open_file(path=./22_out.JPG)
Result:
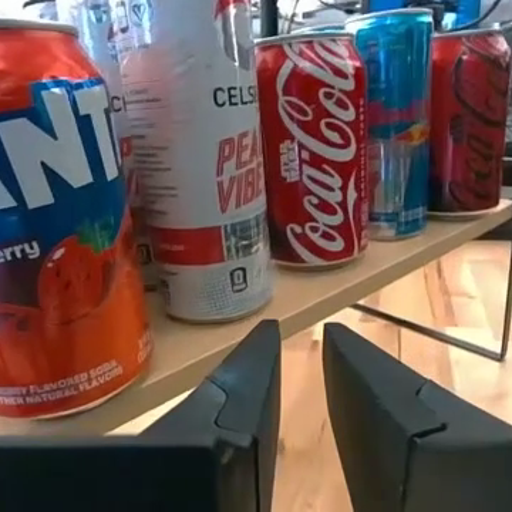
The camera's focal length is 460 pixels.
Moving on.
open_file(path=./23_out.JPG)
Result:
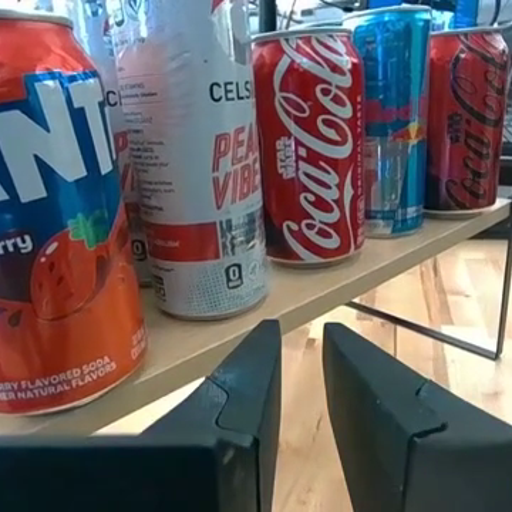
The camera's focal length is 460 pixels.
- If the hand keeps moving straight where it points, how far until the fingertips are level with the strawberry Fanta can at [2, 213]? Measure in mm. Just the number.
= 28
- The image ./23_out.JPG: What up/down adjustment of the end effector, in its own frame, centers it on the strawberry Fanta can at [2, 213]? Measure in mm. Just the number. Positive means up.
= +24
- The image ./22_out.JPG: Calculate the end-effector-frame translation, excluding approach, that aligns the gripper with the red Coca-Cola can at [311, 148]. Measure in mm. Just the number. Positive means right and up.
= +15, +29
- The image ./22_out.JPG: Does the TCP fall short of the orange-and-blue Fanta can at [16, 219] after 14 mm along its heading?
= yes
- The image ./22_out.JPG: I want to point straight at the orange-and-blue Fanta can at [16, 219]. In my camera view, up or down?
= up
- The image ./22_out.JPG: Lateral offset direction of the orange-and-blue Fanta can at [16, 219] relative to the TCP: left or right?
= left
